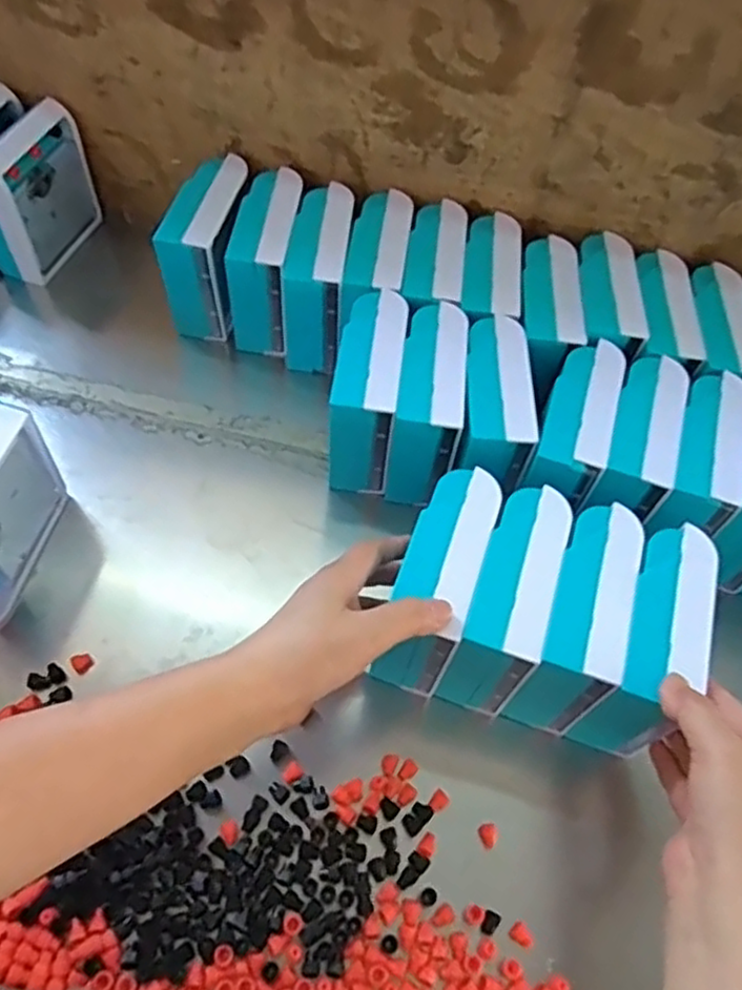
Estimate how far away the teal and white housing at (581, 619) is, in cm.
45.6
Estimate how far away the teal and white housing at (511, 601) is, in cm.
45.9
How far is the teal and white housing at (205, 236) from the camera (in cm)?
62.0
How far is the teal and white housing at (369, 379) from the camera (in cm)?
54.4
